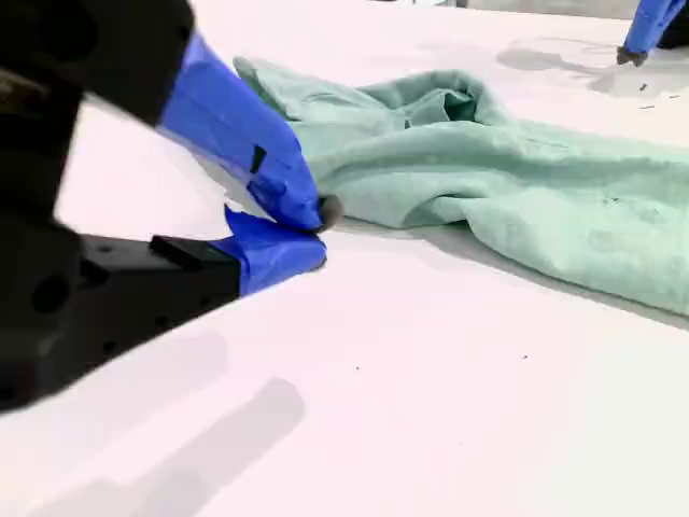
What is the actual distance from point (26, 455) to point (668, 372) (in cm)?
17.2

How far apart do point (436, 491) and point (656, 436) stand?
5.8 centimetres

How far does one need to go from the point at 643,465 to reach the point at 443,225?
0.102 metres

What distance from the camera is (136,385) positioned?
0.121 meters

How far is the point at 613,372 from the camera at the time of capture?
118 millimetres

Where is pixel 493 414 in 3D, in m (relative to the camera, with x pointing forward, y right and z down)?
(0.111, 0.038, 0.039)

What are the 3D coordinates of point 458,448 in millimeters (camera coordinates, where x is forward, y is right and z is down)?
(105, 27, 46)

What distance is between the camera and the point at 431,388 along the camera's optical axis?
11.8 centimetres

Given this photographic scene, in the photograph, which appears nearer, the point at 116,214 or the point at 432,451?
the point at 432,451

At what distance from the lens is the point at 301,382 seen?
121 millimetres

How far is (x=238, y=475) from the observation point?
3.97 inches

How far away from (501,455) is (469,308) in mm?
48

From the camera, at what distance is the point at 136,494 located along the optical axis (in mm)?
97

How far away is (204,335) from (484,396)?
8.6cm

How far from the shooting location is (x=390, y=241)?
0.166m

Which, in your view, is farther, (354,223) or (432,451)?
(354,223)

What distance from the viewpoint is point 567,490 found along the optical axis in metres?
0.096

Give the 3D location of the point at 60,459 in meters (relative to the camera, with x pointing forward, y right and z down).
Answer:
(0.105, -0.072, 0.049)

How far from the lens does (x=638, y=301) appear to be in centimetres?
13.7

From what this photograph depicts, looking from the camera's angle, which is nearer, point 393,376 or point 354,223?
point 393,376

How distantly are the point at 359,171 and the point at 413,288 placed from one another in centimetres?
5.5
